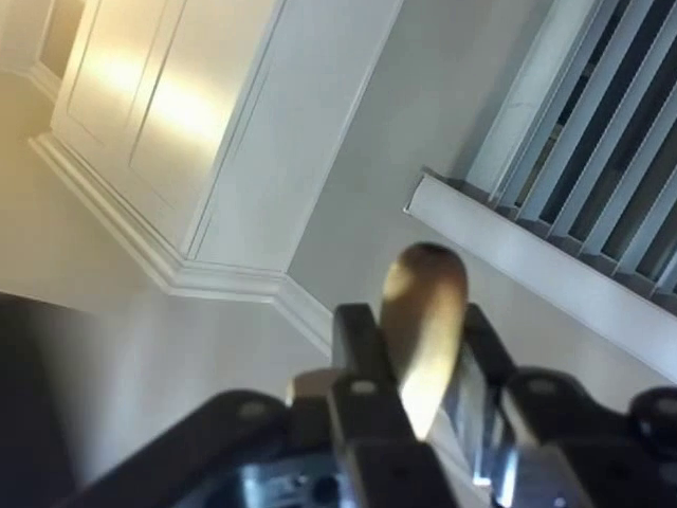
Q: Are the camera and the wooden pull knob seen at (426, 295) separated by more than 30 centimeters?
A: no
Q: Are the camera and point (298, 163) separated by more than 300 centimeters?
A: no
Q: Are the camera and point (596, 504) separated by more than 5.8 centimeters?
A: yes
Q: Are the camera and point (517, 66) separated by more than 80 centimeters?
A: yes
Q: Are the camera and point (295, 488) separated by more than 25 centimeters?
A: no
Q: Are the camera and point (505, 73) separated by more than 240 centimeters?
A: no
